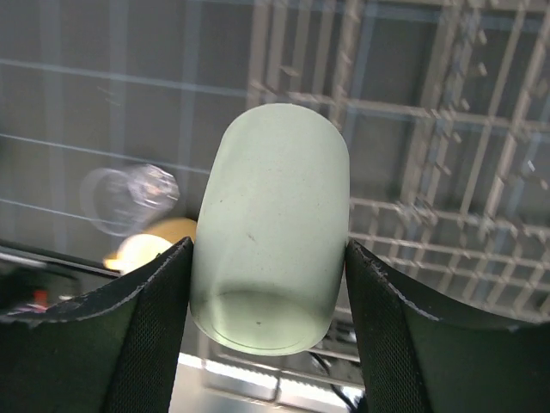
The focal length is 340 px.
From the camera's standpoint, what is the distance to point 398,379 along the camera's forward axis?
83 millimetres

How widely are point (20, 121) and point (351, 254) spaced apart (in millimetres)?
576

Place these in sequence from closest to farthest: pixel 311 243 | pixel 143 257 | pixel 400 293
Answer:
pixel 400 293, pixel 311 243, pixel 143 257

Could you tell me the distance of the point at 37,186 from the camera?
0.53m

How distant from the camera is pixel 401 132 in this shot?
0.40 meters

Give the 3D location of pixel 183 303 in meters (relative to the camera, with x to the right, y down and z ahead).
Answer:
(-0.035, 0.036, 0.125)

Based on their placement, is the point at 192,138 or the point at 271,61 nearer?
the point at 271,61

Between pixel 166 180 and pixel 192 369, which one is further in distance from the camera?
pixel 192 369

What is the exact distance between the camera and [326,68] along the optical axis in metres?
0.40

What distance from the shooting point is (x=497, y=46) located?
0.36 meters

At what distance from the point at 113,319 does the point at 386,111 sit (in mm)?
392

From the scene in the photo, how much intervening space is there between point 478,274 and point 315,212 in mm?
395

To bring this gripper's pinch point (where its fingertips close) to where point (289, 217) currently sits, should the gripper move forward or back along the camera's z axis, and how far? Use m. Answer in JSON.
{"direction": "back", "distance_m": 0.025}

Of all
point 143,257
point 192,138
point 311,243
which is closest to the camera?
point 311,243

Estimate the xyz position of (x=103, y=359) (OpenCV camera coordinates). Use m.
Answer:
(-0.035, 0.031, 0.068)

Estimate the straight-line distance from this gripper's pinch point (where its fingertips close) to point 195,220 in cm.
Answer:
35.8

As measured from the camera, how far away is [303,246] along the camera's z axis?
0.400ft

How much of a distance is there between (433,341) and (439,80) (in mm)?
389

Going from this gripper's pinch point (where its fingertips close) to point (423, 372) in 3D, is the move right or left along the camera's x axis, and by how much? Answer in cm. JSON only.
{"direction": "right", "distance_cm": 3.3}

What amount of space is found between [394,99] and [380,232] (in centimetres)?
16.7

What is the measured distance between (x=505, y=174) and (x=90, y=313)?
1.471 feet

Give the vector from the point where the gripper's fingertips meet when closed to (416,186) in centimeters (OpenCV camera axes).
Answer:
(17.6, -4.3, 26.5)

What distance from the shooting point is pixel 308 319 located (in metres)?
0.12

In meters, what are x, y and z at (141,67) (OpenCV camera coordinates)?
(-0.180, -0.185, 0.445)

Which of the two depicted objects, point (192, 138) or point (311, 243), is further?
point (192, 138)

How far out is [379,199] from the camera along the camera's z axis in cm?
42.9

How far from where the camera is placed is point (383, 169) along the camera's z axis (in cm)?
41.8
